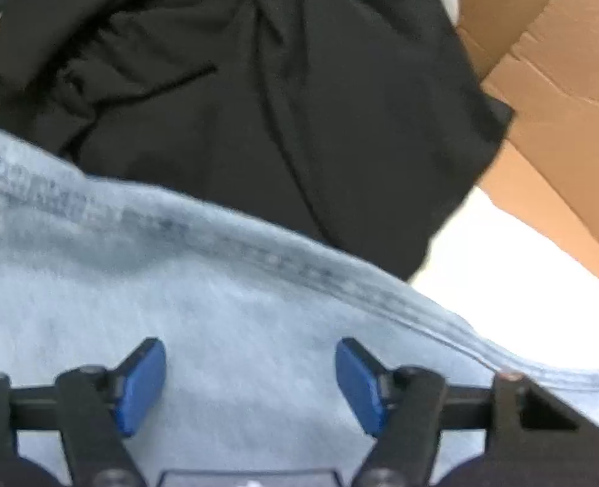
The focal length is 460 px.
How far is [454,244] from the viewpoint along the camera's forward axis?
0.278 m

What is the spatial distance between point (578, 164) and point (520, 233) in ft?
0.712

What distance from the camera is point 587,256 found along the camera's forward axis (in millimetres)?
404

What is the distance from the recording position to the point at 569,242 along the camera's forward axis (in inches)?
15.66

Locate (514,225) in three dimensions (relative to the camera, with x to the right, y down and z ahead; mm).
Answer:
(164, -13, 320)

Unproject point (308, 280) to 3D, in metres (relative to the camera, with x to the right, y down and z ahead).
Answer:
(0.004, 0.016, 0.191)

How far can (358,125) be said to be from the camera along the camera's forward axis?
20.5 centimetres

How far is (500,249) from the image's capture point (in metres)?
0.299

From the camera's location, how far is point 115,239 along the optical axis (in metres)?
0.164

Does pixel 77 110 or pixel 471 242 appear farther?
pixel 471 242

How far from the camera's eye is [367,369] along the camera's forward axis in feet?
0.368

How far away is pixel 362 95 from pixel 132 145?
10.6 centimetres

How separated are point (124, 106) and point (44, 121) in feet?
0.121

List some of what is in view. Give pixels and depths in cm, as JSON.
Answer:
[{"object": "black garment", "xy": [253, 65], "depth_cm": 18.7}, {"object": "jeans", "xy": [7, 287], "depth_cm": 15.3}]

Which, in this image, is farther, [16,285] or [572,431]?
[16,285]

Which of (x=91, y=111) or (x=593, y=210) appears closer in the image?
(x=91, y=111)

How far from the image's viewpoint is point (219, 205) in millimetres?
181

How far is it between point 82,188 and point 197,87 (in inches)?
2.58
